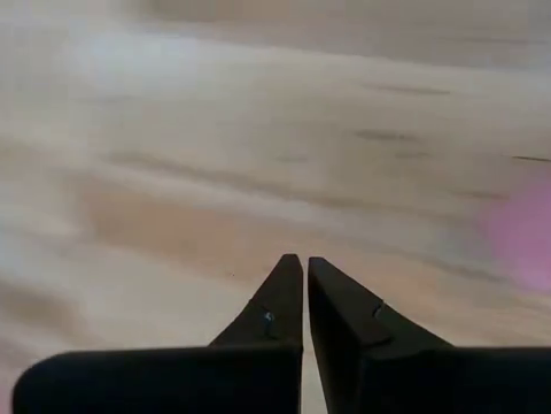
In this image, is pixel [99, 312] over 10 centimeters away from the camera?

yes

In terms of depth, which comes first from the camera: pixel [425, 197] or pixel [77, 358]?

pixel [77, 358]

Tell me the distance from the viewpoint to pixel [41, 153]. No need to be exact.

15 centimeters

